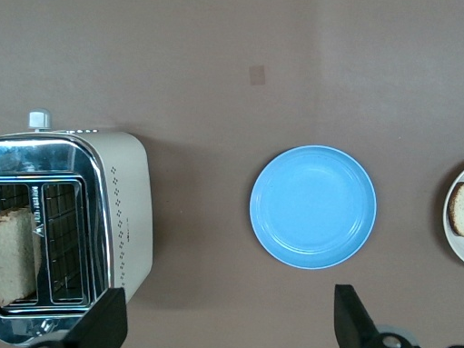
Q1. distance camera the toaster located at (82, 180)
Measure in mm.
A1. 384

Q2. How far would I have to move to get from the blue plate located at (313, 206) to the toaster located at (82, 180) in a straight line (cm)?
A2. 34.1

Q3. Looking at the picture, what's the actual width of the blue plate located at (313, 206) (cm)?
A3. 19.9

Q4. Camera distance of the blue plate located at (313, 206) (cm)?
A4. 56.6

